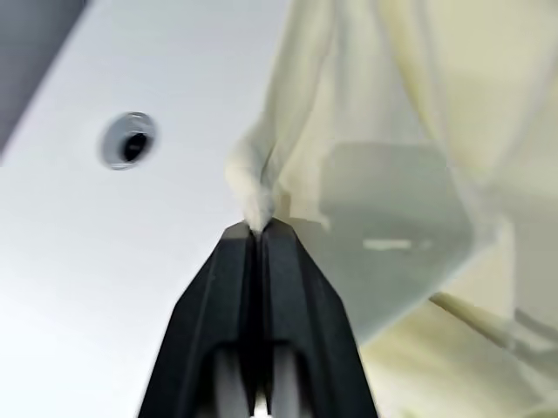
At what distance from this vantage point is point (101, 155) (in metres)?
0.257

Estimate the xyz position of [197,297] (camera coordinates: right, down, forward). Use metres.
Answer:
(-0.019, 0.018, 0.063)

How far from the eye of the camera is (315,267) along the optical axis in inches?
2.69

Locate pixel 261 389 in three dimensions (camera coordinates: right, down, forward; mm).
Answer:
(-4, 41, 65)

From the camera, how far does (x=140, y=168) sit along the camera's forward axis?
24.2 cm

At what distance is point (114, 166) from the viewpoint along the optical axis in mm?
249

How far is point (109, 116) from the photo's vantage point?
0.886ft

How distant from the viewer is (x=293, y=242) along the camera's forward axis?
0.237 ft

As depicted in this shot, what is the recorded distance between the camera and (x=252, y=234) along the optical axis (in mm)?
80

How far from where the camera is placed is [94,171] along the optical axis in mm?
252

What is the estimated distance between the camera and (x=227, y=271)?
0.066m
